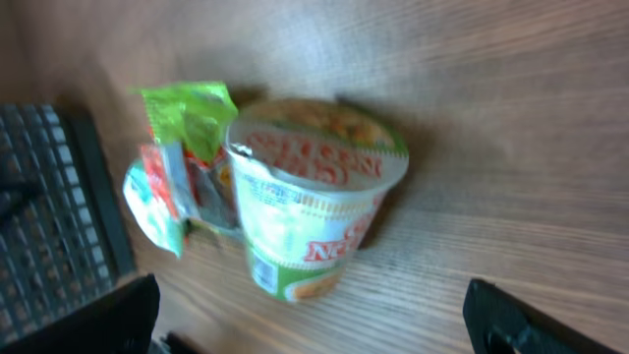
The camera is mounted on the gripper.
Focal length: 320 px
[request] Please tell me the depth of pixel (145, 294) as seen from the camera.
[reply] I'd say 8.7 cm.
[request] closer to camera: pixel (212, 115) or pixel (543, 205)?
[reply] Pixel (543, 205) is the nearer one.
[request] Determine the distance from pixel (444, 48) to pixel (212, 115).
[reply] About 18.3 cm, straight-line.
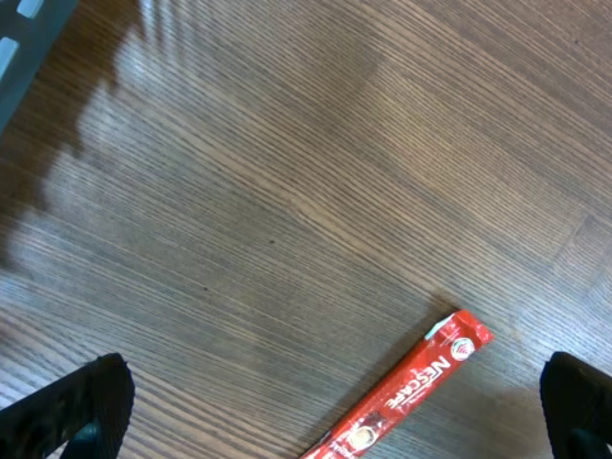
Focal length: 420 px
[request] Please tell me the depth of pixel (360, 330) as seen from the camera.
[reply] I'd say 25.1 cm.
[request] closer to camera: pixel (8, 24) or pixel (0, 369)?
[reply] Pixel (8, 24) is the nearer one.
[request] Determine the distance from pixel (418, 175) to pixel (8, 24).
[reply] About 19.4 cm, straight-line.
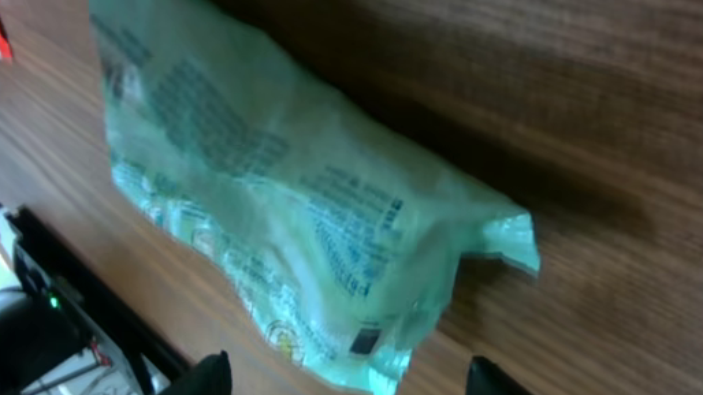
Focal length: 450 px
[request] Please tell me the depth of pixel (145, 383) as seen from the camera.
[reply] I'd say 34.1 cm.
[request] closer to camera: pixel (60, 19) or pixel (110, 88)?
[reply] Pixel (110, 88) is the nearer one.
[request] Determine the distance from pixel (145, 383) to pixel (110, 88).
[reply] About 31.0 cm, straight-line.
